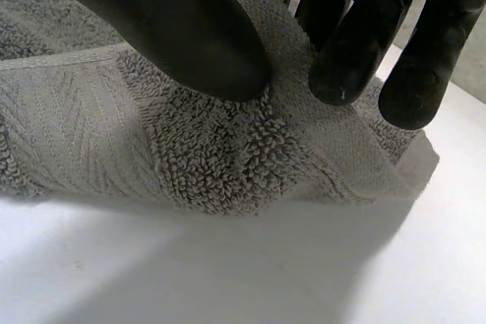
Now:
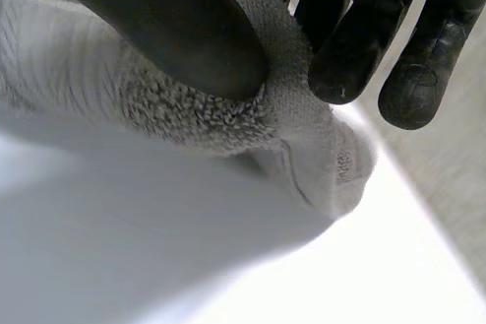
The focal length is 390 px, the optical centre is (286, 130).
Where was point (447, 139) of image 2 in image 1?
[484, 38]
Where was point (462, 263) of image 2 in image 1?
out of view
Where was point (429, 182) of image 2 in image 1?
[483, 84]
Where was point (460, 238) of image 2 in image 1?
out of view
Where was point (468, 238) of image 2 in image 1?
out of view
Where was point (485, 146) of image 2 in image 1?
out of view
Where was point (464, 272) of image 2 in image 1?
out of view
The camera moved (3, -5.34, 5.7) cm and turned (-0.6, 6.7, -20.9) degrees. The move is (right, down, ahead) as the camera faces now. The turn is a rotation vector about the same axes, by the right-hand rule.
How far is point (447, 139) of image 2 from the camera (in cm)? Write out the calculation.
In image 1: (484, 38)
Lens distortion: small
Without the rotation = (484, 38) rotated by (0.6, -6.7, 20.9) degrees = (450, 104)
Parallax in y = 104 − 139 = -35 px
Pixels from centre = 104 − 130 = -26 px
Depth = (focal length × move down − pixels from centre × move ahead) ÷ parallax = (390 × (-5.34) − (-26) × 5.7) ÷ (-35) = (-2082.6 − (-148.2)) ÷ (-35) = -1934.4 ÷ (-35) = 55.3 cm
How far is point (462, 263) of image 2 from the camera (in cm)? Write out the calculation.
In image 1: out of view, so can't triangulate
Depth ≈ 54.6 cm
